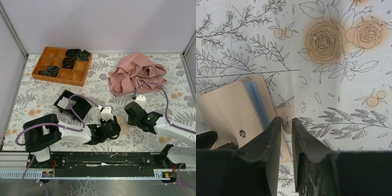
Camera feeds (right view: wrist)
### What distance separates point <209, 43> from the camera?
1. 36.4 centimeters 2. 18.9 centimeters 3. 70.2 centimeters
2

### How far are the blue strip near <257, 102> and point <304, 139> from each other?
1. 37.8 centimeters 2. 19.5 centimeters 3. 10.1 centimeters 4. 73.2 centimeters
3

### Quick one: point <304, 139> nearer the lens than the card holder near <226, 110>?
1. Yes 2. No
1

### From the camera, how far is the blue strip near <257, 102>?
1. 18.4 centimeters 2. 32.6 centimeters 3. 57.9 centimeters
1

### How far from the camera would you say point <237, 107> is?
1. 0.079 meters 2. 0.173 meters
2

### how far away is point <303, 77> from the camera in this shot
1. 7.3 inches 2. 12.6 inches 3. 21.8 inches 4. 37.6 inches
1

